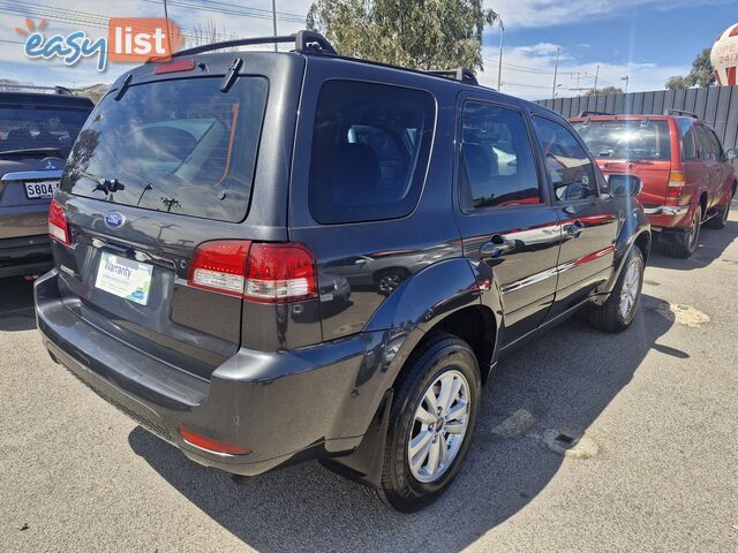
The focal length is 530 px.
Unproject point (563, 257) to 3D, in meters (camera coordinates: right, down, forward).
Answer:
(1.20, -0.12, 3.27)

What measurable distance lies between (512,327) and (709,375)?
193 centimetres

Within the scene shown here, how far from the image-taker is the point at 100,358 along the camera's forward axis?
2086 millimetres

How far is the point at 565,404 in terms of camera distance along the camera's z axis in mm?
3311

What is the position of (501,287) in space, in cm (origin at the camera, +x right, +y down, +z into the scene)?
(66, 5, 264)

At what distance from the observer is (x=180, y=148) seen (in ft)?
6.54

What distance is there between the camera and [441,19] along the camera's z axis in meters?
12.7

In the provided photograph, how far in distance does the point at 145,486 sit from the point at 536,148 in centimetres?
274

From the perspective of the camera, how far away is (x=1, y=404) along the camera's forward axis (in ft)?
10.1

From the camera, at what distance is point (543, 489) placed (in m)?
2.51

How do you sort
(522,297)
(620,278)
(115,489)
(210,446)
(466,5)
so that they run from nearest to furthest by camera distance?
(210,446) < (115,489) < (522,297) < (620,278) < (466,5)

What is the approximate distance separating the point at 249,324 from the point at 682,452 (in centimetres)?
247

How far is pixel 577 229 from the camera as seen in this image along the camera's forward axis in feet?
11.1

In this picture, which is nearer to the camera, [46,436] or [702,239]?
[46,436]

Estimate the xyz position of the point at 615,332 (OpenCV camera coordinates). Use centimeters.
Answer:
(209, 48, 449)

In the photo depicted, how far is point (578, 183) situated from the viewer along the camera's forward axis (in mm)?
3562

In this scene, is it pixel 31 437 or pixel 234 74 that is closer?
pixel 234 74

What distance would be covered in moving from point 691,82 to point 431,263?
218 ft

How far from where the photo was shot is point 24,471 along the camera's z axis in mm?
2504

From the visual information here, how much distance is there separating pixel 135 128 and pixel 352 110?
3.14 feet

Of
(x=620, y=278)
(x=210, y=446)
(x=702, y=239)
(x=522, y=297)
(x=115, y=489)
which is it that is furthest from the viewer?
(x=702, y=239)

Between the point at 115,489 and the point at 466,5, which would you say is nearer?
the point at 115,489

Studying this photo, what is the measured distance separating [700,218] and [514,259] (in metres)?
6.18
